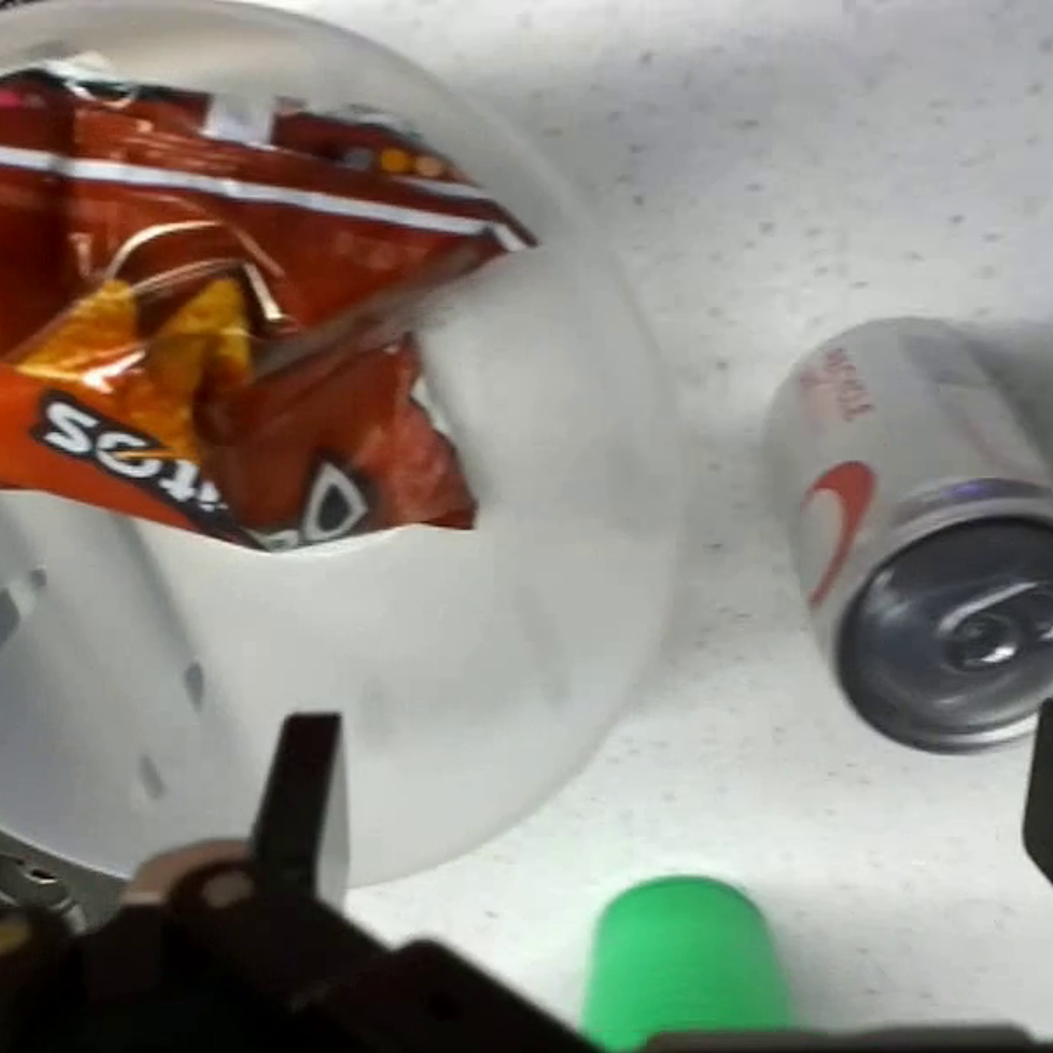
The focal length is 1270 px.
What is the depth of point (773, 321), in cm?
31.5
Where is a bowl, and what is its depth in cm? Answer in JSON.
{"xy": [68, 651], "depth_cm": 33.8}
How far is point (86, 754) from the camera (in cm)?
33.2
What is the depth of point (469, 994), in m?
0.091
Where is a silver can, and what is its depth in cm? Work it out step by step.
Position in the image: (952, 551)
Opposite edges: (809, 607), (1047, 464)
Size in the image = sqrt((1047 - 809)**2 + (607 - 464)**2) = 278 px
Actual size ~ 5.0 cm
Depth = focal length * actual size / size in the image = 1270 * 5.0 / 278 = 22.8 cm
